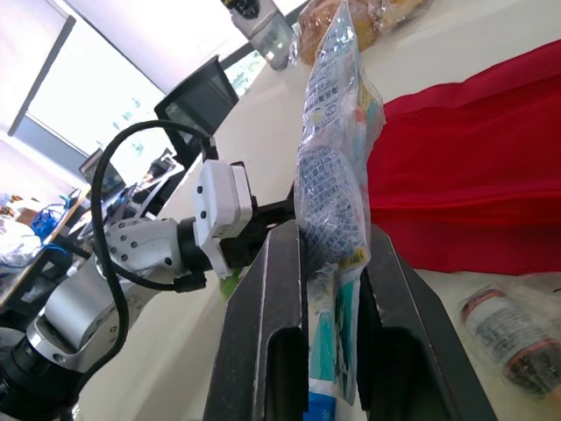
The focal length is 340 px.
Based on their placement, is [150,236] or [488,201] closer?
[488,201]

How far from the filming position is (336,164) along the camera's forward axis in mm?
77

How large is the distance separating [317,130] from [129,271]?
0.231m

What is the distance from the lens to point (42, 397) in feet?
0.825

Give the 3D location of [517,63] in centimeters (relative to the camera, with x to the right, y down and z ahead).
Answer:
(17.8, -11.1, 25.3)

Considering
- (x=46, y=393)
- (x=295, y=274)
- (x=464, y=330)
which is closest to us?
(x=295, y=274)

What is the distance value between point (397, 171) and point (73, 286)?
272 millimetres

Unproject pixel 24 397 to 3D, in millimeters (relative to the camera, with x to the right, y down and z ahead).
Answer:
(-189, 137, 246)

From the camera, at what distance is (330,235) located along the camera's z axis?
73mm

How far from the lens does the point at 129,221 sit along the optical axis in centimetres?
28.9

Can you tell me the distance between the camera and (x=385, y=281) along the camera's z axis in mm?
65

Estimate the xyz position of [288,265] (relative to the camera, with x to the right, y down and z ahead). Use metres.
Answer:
(0.001, 0.011, 0.067)

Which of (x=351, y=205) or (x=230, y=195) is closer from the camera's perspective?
(x=351, y=205)

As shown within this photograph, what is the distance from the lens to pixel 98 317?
25.7cm

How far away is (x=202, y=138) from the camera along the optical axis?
0.276 m

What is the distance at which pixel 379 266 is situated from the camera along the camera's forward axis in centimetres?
6.7

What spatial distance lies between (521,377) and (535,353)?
0.012 metres

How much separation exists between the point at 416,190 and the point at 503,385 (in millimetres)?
134

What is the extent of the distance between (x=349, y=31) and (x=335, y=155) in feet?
0.141

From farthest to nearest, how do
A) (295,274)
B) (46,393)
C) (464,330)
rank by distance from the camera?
(46,393)
(464,330)
(295,274)

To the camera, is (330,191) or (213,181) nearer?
(330,191)

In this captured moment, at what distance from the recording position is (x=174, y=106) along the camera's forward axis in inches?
44.86

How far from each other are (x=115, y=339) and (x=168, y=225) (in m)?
0.103
